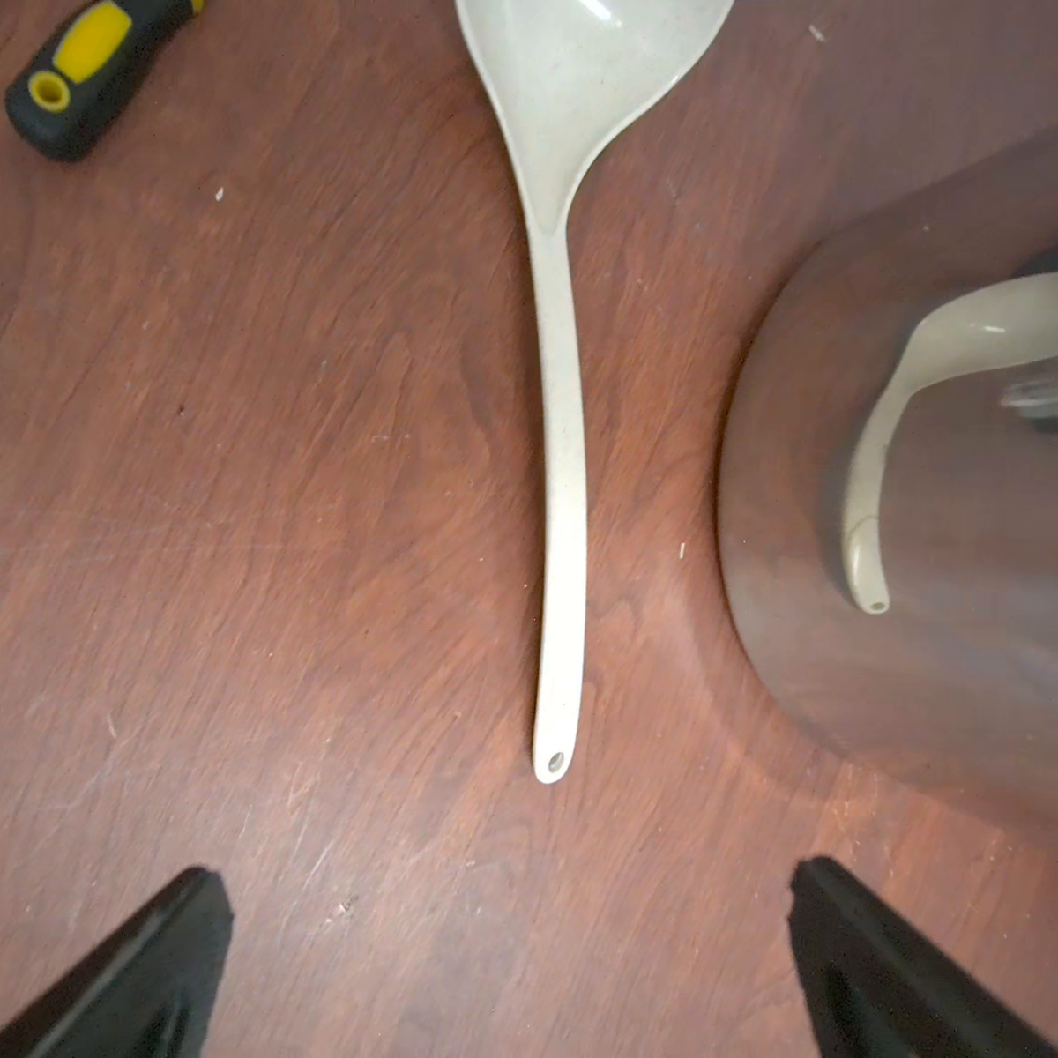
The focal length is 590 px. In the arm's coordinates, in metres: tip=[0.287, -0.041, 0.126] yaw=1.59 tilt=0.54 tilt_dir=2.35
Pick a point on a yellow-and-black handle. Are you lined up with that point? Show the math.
Yellow-and-black handle: at (70, 93)
Spot straight below the gripper: (375, 665)
Error right in the picture ≈ -0.073 m
Error up in the picture ≈ 0.150 m
Picture right, in the arm's axes = (cos(yaw), sin(yaw)) = (cos(1.59), sin(1.59)) = (-0.019, 1.000)
Picture up, in the arm's axes = (-sin(yaw), cos(yaw)) = (-1.000, -0.019)
Move = error right × picture right + error up × picture up = -0.073 × (-0.019, 1.000) + 0.150 × (-1.000, -0.019) = (-0.149, -0.076) m
Goal = tip + move = (0.287, -0.041) + (-0.149, -0.076) = (0.138, -0.117) m
Length of the move = √((-0.149)² + (-0.076)²) = 0.167 m
Lined up (within 0.02 m)? 0.167 ≥ 0.02, so no
